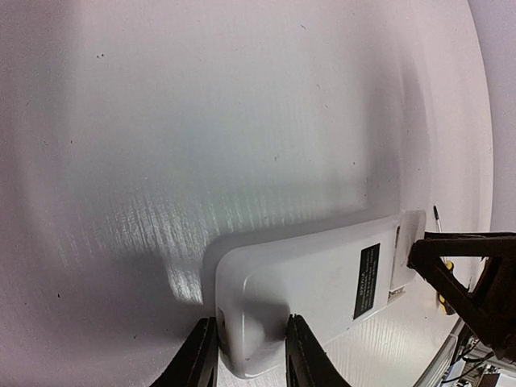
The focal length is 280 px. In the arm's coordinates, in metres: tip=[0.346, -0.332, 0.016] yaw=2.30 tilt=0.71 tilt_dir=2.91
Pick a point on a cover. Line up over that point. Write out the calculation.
Cover: at (409, 234)
Spot straight below the gripper: (249, 330)
Gap right in the image ~ 0.104 m
Gap up in the image ~ 0.023 m
Image right, in the arm's axes = (cos(yaw), sin(yaw)) = (cos(2.30), sin(2.30)) = (-0.666, 0.746)
Image up, in the arm's axes = (-sin(yaw), cos(yaw)) = (-0.746, -0.666)
Move = gap right * image right + gap up * image up = 0.104 * (-0.666, 0.746) + 0.023 * (-0.746, -0.666) = (-0.086, 0.062) m
New position = tip + move = (0.346, -0.332) + (-0.086, 0.062) = (0.260, -0.270) m
Length of the move = sqrt((-0.086)**2 + 0.062**2) = 0.106 m
Lined up to begin with (within 0.02 m)? 0.106 >= 0.02, so no
